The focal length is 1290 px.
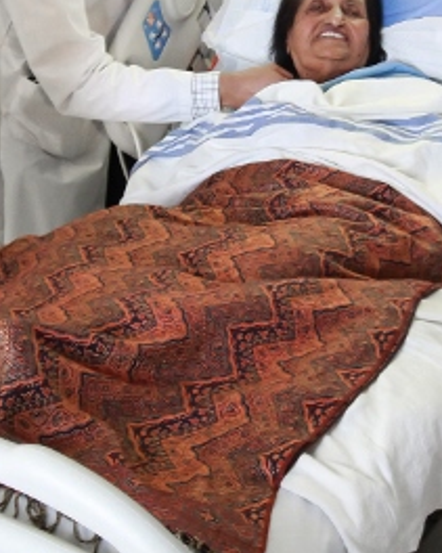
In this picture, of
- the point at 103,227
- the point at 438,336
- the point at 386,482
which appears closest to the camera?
the point at 386,482

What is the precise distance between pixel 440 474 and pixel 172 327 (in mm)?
407

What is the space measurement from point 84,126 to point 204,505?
1.65 metres

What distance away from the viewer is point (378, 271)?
6.76ft

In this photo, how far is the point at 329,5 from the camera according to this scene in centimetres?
274

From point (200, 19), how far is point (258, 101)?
0.56 metres

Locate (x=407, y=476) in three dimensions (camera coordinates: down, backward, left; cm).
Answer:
(25, -162, -23)

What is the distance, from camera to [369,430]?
164cm

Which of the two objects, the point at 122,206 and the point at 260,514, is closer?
the point at 260,514

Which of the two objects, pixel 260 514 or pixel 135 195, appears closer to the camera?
pixel 260 514

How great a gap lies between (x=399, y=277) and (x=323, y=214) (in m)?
0.18

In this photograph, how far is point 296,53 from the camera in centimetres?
276

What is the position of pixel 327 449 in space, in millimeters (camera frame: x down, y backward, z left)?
(215, -1614, -133)

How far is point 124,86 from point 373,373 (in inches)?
45.0

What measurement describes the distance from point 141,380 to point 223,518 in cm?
32

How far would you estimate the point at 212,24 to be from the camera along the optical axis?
3.01 m

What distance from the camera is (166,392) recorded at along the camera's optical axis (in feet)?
5.62

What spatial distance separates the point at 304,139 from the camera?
2.41m

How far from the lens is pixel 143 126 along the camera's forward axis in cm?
296

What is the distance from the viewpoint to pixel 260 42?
289cm

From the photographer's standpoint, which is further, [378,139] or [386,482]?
[378,139]

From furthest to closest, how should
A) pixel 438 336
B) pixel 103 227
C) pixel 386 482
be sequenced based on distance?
pixel 103 227 → pixel 438 336 → pixel 386 482

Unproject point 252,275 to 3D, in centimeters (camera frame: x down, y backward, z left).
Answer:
(0, -198, -5)
